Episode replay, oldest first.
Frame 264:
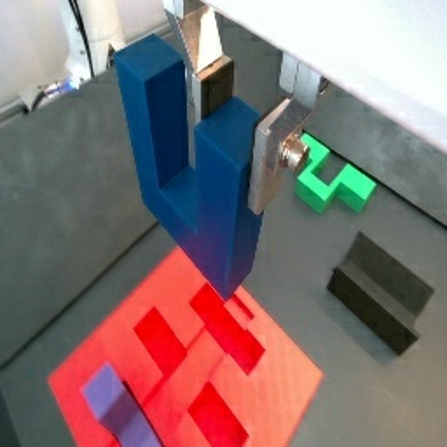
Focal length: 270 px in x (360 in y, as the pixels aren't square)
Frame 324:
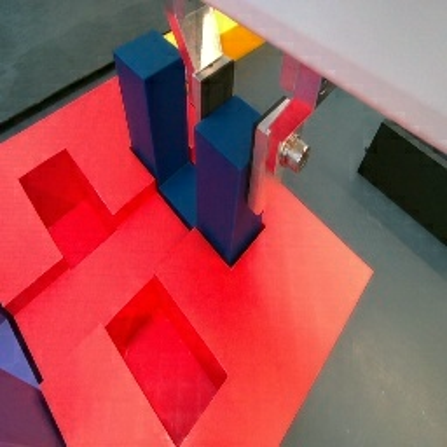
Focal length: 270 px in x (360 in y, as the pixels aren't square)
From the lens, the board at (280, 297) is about 16 cm away.
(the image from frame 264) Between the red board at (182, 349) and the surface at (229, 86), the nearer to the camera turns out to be the surface at (229, 86).
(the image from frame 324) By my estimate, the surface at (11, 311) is 15 cm from the camera.
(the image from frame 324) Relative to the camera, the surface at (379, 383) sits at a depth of 19 cm.
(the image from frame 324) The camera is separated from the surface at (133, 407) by 13 cm.
